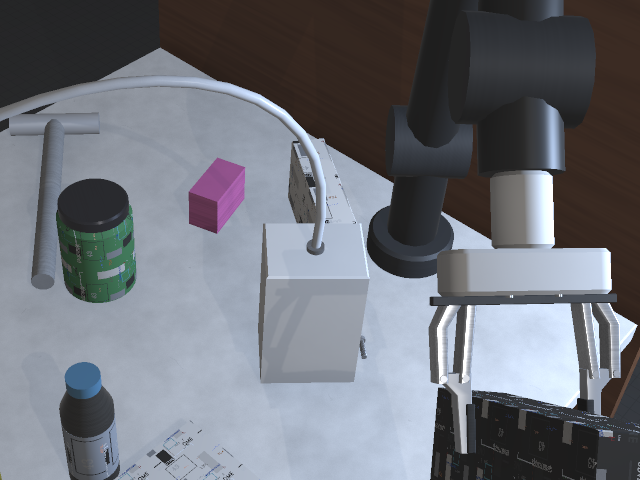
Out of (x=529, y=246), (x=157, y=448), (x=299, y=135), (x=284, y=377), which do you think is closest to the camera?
(x=529, y=246)

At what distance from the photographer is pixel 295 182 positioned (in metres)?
1.24

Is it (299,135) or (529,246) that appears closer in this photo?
(529,246)

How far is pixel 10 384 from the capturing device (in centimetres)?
106.2

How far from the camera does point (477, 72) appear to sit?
2.217 ft

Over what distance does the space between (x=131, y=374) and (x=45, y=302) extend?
5.50 inches

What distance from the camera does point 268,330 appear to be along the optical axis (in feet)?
3.37

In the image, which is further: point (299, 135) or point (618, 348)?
point (299, 135)

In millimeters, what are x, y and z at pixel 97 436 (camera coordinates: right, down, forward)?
(-194, 172, 927)

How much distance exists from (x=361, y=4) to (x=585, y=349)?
64.0 centimetres

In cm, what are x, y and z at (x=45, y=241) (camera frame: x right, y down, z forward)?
(-30.4, 0.2, 117.6)

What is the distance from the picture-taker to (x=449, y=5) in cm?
94.7

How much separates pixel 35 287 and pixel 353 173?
421 millimetres

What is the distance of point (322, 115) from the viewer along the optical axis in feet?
4.50

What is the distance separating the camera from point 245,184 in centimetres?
130.9

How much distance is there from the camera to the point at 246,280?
1190mm

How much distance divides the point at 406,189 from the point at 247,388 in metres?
0.28
